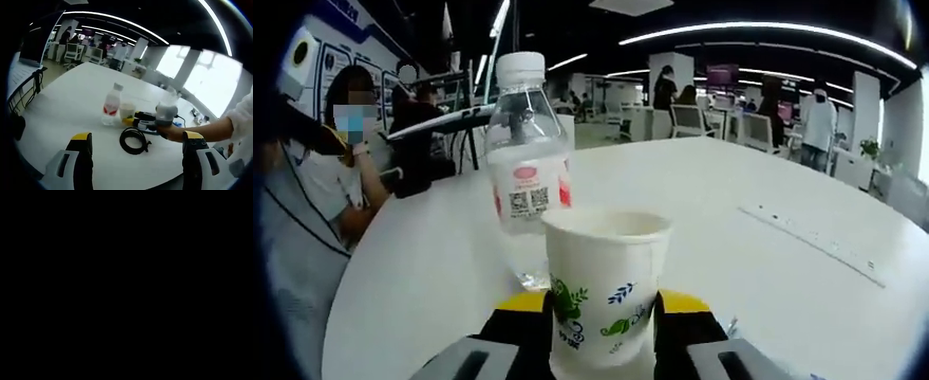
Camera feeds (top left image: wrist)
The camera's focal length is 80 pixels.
[request] Range to point 165,98?
[reply] Approx. 969 millimetres
[request] Is point 131,134 farther from the camera than point 162,40, or is it the other way around?
[reply] Point 162,40
[request] Say which is nearer to the lens: point 166,150 or point 140,161.
[reply] Point 140,161
[request] Estimate the distance from the camera to point 118,68.
[reply] Approx. 2933 millimetres
[request] Checking: how far is point 90,115 from my camera right now?
[reply] Approx. 312 millimetres
[request] Checking: how far is point 165,98 from point 140,161?
[reply] Approx. 848 millimetres
